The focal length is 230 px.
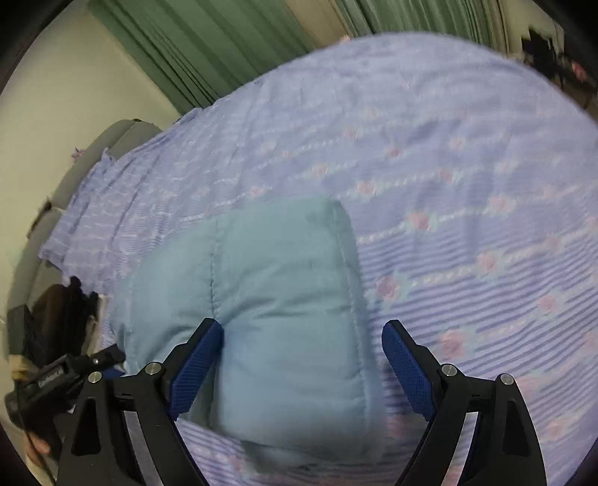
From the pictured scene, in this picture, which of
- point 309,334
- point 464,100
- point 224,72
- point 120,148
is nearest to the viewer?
point 309,334

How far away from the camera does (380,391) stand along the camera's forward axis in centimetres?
12.5

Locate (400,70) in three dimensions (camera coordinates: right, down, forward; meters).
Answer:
(0.202, -0.387, 0.329)

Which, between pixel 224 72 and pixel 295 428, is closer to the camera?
pixel 295 428

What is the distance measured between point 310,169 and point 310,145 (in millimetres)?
55

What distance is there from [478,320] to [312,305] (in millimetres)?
115

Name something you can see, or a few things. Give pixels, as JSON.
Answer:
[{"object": "grey headboard", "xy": [112, 142]}]

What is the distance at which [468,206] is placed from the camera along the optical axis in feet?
0.54

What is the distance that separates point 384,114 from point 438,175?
5.73 inches

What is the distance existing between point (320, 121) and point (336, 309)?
30.8cm

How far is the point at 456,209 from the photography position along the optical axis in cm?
16.7

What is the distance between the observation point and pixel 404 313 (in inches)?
5.87

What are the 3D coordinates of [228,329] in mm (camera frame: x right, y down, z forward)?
(-43, 42, 124)

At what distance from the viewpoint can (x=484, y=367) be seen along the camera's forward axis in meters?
0.10

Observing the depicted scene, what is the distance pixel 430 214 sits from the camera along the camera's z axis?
6.95 inches

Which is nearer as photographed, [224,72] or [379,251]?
[379,251]

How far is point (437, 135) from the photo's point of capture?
0.705 ft

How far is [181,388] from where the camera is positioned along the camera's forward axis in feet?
0.22
